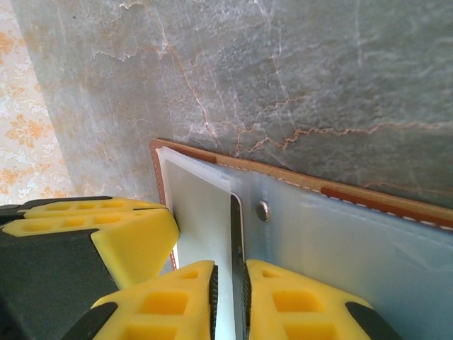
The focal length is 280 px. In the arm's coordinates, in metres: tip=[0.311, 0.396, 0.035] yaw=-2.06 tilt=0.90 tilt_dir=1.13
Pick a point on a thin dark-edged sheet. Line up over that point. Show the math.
Thin dark-edged sheet: at (237, 234)
Where the gripper would land: (241, 265)
Error right in the image ≈ -0.004 m
Error up in the image ≈ 0.010 m
Image right, in the arm's axes = (cos(yaw), sin(yaw)) = (cos(-2.06), sin(-2.06)) = (-0.470, -0.883)
Image up, in the arm's axes = (-sin(yaw), cos(yaw)) = (0.883, -0.470)
Move = error right · image right + error up · image up = -0.004 · (-0.470, -0.883) + 0.010 · (0.883, -0.470) = (0.011, -0.001) m
New position = tip + move = (0.311, 0.396) + (0.011, -0.001) = (0.322, 0.395) m
Length of the move = √(0.011² + (-0.001)²) = 0.011 m
Already lined up (within 0.02 m)? 0.011 < 0.02, so yes
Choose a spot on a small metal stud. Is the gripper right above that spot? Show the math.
Small metal stud: at (262, 210)
Where the gripper would land: (241, 265)
Error right in the image ≈ 0.003 m
Error up in the image ≈ 0.022 m
Image right, in the arm's axes = (cos(yaw), sin(yaw)) = (cos(-2.06), sin(-2.06)) = (-0.470, -0.883)
Image up, in the arm's axes = (-sin(yaw), cos(yaw)) = (0.883, -0.470)
Move = error right · image right + error up · image up = 0.003 · (-0.470, -0.883) + 0.022 · (0.883, -0.470) = (0.018, -0.013) m
New position = tip + move = (0.311, 0.396) + (0.018, -0.013) = (0.329, 0.383) m
Length of the move = √(0.018² + (-0.013)²) = 0.022 m
Lined up (within 0.02 m)? 0.022 ≥ 0.02, so no
